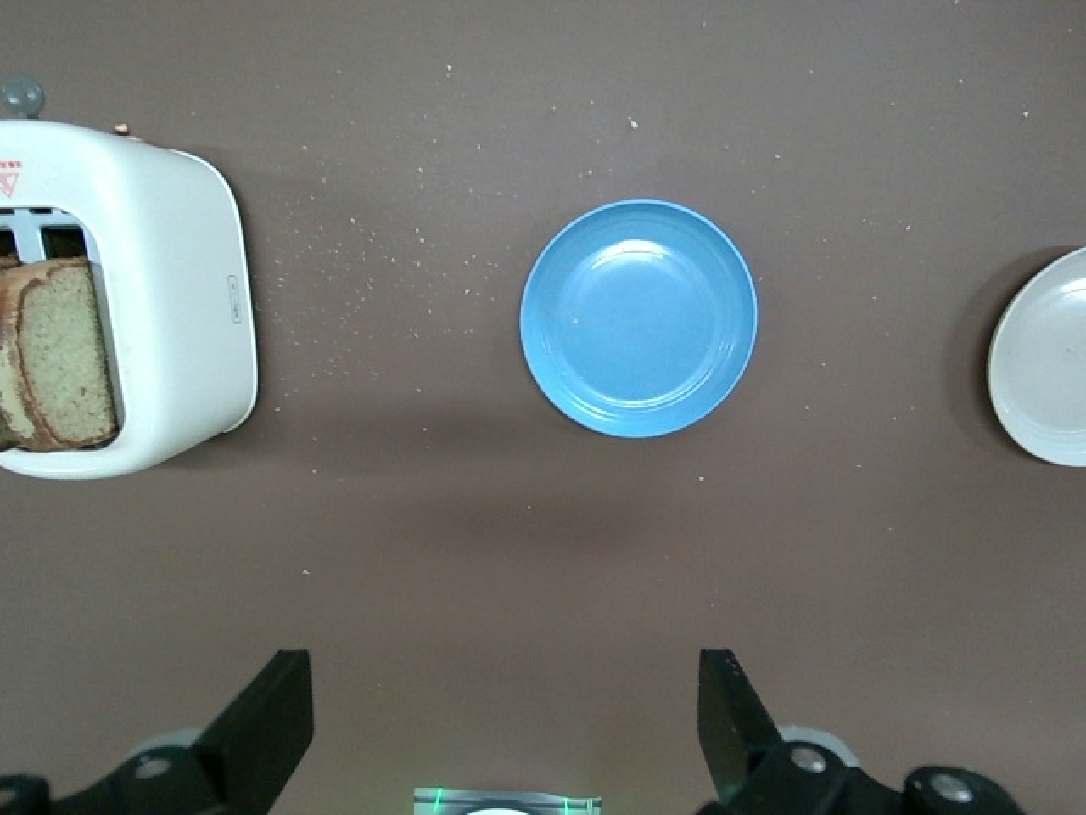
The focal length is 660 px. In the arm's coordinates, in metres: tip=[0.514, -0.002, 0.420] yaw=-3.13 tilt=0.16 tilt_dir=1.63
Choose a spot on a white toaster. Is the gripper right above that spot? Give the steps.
White toaster: at (163, 304)
Where the gripper would land: (532, 369)
Gap right in the image ≈ -0.235 m
Gap up in the image ≈ 0.071 m
Image right, in the arm's axes = (cos(yaw), sin(yaw)) = (cos(-3.13), sin(-3.13)) = (-1.000, -0.012)
Image up, in the arm's axes = (-sin(yaw), cos(yaw)) = (0.012, -1.000)
Move = gap right × image right + gap up × image up = -0.235 × (-1.000, -0.012) + 0.071 × (0.012, -1.000) = (0.236, -0.068) m
Goal = tip + move = (0.514, -0.002) + (0.236, -0.068) = (0.750, -0.070) m
Length of the move = √(0.236² + (-0.068)²) = 0.246 m
Lined up (within 0.02 m)? 0.246 ≥ 0.02, so no
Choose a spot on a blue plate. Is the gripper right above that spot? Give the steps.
Blue plate: at (638, 318)
Where the gripper would land: (532, 369)
Gap right in the image ≈ 0.091 m
Gap up in the image ≈ 0.039 m
Image right, in the arm's axes = (cos(yaw), sin(yaw)) = (cos(-3.13), sin(-3.13)) = (-1.000, -0.012)
Image up, in the arm's axes = (-sin(yaw), cos(yaw)) = (0.012, -1.000)
Move = gap right × image right + gap up × image up = 0.091 × (-1.000, -0.012) + 0.039 × (0.012, -1.000) = (-0.091, -0.040) m
Goal = tip + move = (0.514, -0.002) + (-0.091, -0.040) = (0.423, -0.042) m
Length of the move = √((-0.091)² + (-0.040)²) = 0.099 m
Lined up (within 0.02 m)? 0.099 ≥ 0.02, so no
